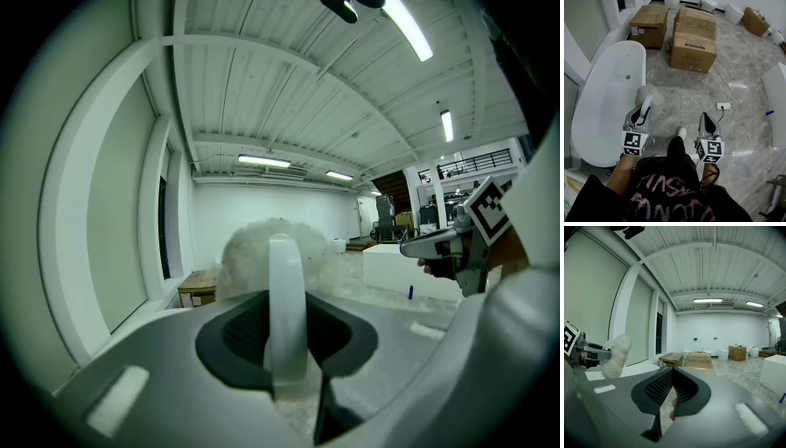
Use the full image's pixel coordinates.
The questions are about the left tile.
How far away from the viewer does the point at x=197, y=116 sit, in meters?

1.460 m

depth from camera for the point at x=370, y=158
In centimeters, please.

298.1 cm

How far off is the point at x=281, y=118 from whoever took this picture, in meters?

1.751 m

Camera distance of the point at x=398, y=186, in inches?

148.1 in

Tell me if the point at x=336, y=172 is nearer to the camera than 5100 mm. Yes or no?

yes

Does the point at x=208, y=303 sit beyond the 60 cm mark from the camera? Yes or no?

yes

